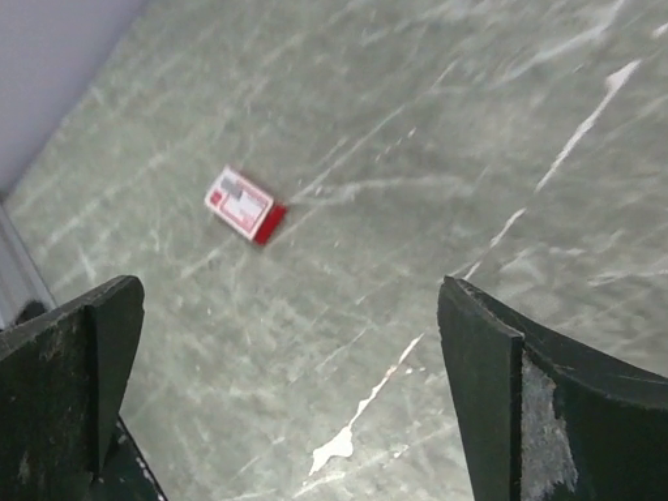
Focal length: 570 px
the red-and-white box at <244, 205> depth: 45.2 cm
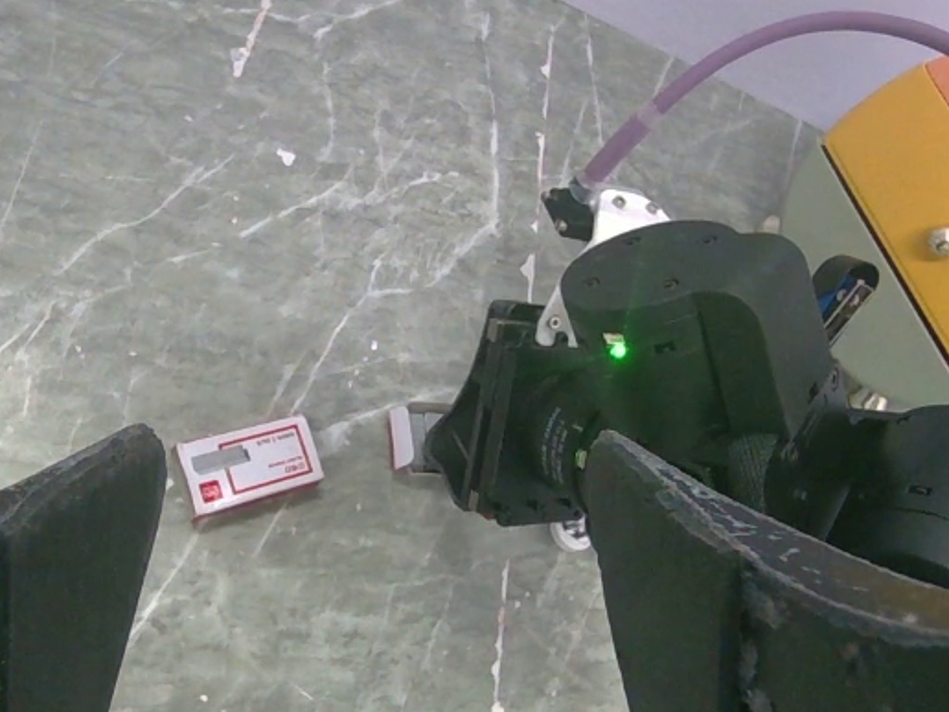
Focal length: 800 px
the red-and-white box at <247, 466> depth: 39.9 cm
